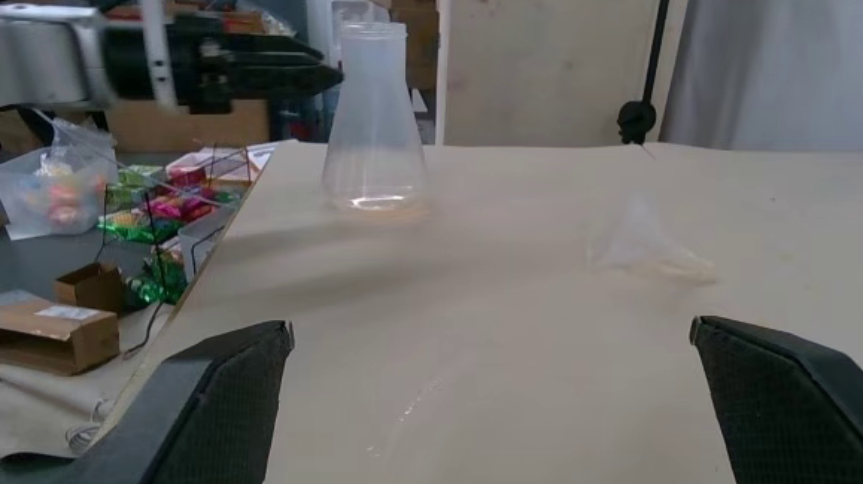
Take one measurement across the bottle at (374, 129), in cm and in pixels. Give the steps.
True size ≈ 13.4 cm
Edge pixels: (374, 23), (374, 215)
Size in the image = 215 - 23 = 192 px
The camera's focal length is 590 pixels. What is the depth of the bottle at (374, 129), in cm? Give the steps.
Distance = focal length * true size / size in the image = 590 * 13.4 / 192 = 41.2 cm
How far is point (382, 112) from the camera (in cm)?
42.0
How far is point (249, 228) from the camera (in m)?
0.464
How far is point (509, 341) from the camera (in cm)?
32.4
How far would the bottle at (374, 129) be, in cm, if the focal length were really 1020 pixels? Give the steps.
Distance = focal length * true size / size in the image = 1020 * 13.4 / 192 = 71.2 cm
